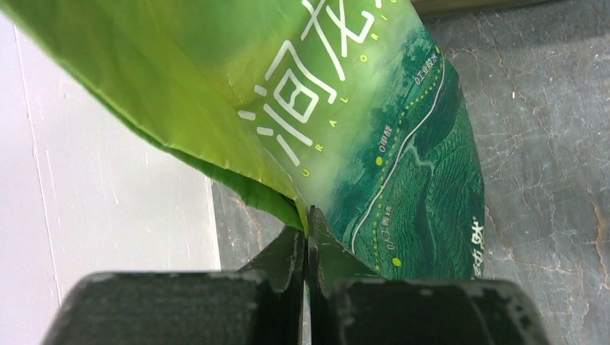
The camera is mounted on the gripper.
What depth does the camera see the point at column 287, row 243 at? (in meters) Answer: Approximately 0.100 meters.
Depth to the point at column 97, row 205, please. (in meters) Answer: Close to 0.460 meters.
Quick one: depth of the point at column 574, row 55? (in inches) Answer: Depth: 9.5 inches.
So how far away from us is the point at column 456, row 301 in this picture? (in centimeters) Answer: About 3.2 centimeters from the camera.
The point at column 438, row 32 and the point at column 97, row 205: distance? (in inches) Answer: 19.2 inches or so.
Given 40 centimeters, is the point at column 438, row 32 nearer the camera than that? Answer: yes
